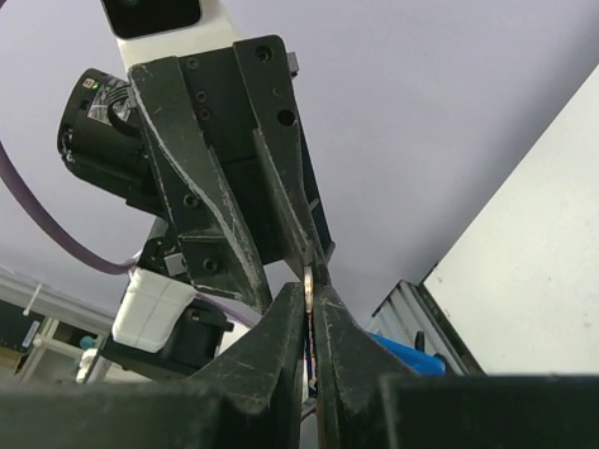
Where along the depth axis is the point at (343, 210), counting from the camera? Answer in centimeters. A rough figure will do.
82
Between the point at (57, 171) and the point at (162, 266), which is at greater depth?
point at (57, 171)
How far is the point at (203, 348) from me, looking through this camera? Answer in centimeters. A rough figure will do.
57
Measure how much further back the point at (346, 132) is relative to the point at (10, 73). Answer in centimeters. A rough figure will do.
11
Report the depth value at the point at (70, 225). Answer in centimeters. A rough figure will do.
75
